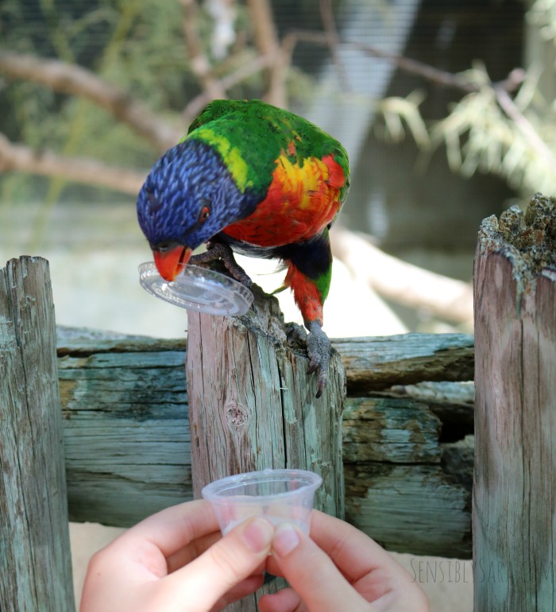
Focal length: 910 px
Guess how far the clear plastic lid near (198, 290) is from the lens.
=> About 51.8 centimetres
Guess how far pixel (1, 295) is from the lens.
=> About 49.3 centimetres
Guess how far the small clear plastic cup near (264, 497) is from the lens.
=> About 42.7 centimetres
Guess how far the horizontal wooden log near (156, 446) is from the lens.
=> About 57.4 centimetres
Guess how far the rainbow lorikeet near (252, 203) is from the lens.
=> About 53.4 centimetres
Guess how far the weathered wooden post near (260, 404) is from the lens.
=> About 49.7 centimetres
